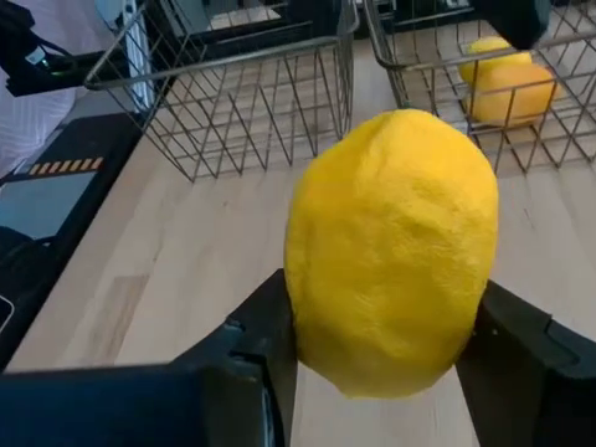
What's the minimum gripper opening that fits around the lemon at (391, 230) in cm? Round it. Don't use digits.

four centimetres

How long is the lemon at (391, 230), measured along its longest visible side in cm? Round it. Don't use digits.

six centimetres

